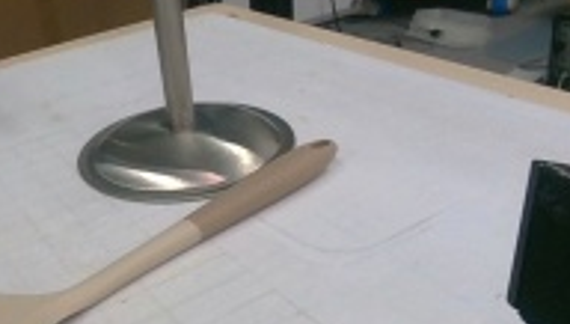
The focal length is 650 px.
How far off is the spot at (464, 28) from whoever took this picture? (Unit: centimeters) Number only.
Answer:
286.2
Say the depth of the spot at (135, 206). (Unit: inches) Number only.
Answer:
14.7
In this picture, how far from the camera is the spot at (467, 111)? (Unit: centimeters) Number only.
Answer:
47.2
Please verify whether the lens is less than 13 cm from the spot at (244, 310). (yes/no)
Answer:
no
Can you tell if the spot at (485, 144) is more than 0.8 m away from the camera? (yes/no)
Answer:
no
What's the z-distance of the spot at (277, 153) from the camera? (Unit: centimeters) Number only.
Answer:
41.8
